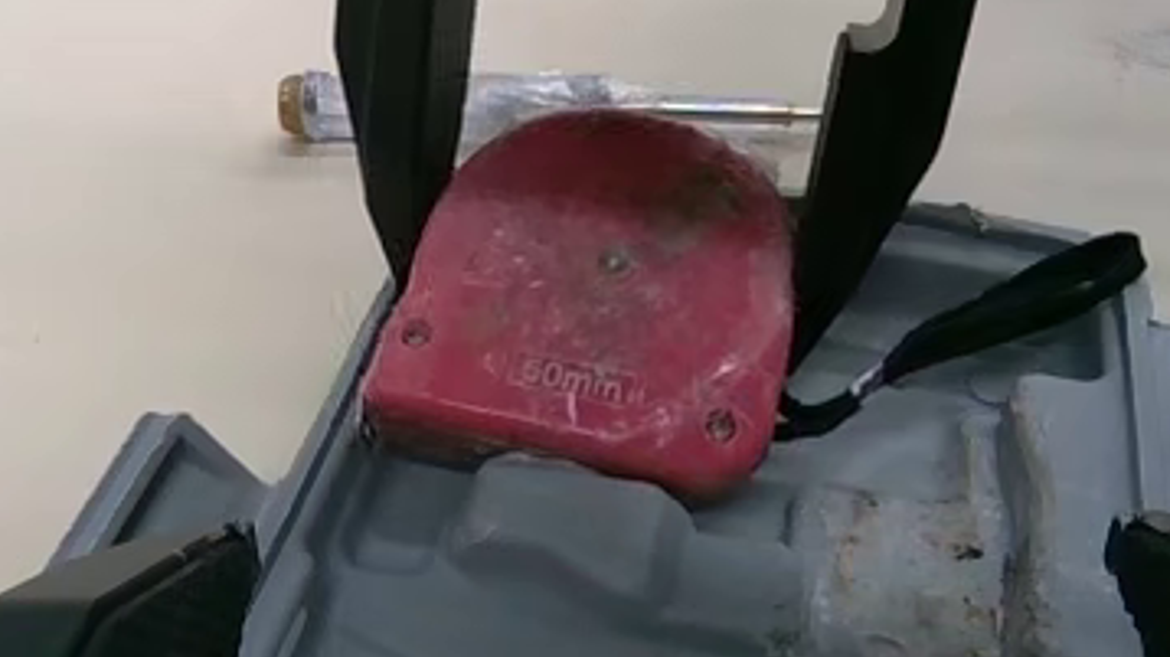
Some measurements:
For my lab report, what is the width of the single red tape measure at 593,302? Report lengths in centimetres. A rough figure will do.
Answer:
Close to 6 centimetres.
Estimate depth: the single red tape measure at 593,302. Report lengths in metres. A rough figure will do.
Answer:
Around 0.19 metres.
